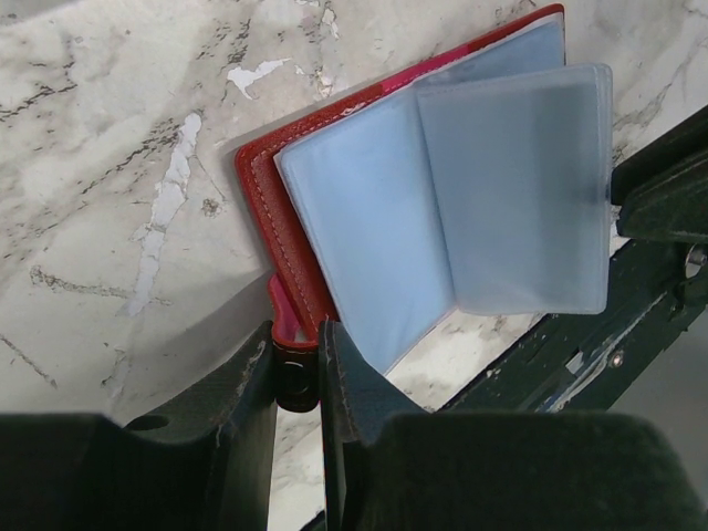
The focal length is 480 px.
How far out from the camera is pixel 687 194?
134 mm

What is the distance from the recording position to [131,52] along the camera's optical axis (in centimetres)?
11.8

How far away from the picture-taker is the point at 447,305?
0.666 feet

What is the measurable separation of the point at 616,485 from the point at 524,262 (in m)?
0.157

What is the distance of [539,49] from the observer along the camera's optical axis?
194 mm

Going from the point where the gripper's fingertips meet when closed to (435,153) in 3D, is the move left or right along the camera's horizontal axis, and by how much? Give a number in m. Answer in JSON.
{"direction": "right", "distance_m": 0.045}

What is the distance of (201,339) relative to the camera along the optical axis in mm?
152

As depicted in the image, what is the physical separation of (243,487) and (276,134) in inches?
4.08

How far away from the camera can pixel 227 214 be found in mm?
146

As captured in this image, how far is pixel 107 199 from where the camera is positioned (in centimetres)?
12.4

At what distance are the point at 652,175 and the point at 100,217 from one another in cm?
16.0

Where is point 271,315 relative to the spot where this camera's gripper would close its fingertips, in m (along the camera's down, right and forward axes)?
(-0.003, -0.013, 0.018)

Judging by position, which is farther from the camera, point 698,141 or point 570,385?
point 570,385

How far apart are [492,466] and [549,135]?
0.465ft

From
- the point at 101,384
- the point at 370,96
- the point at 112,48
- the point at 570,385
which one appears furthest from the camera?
the point at 570,385

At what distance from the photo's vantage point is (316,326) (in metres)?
0.162

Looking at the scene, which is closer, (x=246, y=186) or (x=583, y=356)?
(x=246, y=186)

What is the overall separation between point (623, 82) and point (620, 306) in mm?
147

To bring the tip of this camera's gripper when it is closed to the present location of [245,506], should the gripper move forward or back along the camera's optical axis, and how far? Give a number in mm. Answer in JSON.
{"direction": "back", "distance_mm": 76}

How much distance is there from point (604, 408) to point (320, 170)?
0.311m

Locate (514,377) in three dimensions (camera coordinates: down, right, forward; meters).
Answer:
(0.064, 0.091, 0.276)

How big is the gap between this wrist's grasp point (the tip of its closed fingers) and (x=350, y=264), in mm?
29

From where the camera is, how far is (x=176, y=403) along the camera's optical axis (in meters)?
0.081

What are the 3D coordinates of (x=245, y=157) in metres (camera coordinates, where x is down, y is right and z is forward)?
(-0.032, -0.032, 0.139)

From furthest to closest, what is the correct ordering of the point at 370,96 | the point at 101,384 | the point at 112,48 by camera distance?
the point at 370,96
the point at 101,384
the point at 112,48

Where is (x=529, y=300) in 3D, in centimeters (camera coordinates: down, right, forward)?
(1.4, 6.8, 19.0)

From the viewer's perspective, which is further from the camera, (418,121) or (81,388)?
(418,121)
